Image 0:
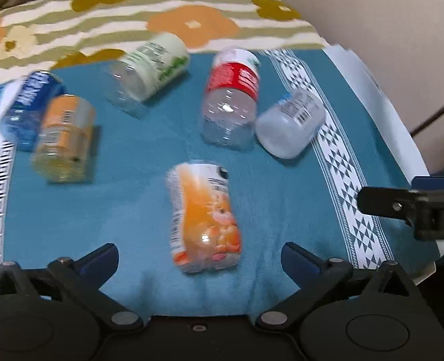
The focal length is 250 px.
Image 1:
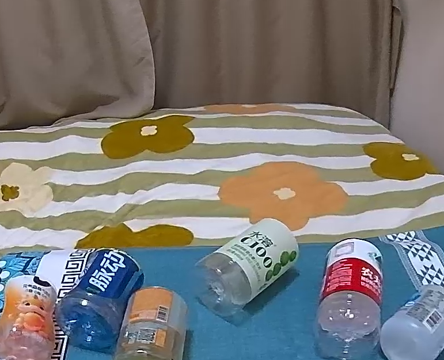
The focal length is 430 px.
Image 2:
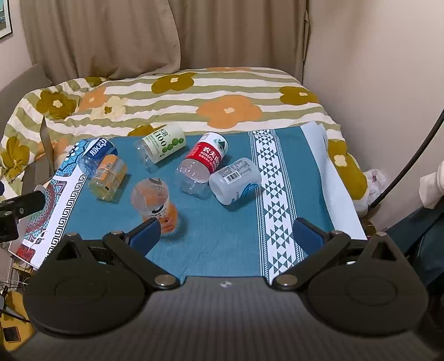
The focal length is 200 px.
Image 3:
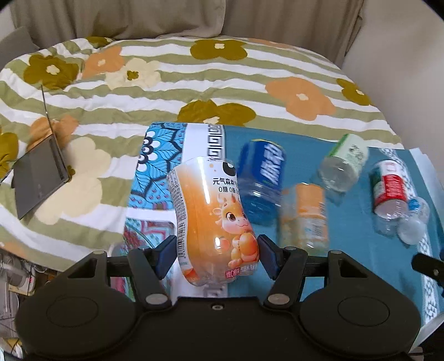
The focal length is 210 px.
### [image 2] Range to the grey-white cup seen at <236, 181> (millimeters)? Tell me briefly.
Depth: 330 millimeters.

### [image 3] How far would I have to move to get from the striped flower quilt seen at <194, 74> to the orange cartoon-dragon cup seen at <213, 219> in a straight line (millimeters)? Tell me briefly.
Around 749 millimeters, point to point.

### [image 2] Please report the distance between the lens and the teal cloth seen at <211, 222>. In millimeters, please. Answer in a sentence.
It's roughly 340 millimeters from the lens.

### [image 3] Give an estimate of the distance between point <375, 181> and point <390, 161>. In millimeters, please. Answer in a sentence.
I get 48 millimeters.

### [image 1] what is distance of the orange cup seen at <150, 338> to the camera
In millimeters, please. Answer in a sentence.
It's roughly 321 millimeters from the lens.

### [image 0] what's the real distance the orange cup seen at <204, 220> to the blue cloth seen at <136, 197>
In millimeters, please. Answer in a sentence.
I get 93 millimeters.

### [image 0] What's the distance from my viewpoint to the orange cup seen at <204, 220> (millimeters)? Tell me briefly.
Depth: 190 millimeters.

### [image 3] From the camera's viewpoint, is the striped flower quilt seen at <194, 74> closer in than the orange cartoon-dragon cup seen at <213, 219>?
No

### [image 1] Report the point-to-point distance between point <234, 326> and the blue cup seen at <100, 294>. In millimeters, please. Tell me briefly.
Straight line: 137 millimeters.

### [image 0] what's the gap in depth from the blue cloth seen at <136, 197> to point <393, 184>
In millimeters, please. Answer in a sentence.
It's 59 millimeters deeper.

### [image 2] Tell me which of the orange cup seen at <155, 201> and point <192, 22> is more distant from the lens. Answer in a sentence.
Point <192, 22> is the farther one.

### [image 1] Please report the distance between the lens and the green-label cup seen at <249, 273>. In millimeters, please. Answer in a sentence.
I'd say 399 millimeters.

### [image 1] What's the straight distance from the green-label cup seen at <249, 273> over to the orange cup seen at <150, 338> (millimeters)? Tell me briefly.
Looks like 120 millimeters.

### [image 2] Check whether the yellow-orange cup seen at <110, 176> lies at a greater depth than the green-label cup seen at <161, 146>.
No

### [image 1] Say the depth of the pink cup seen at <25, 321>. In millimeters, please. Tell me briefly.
Approximately 337 millimeters.

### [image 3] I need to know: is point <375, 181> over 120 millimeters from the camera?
Yes

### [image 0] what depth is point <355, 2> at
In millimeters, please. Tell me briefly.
Estimated at 686 millimeters.

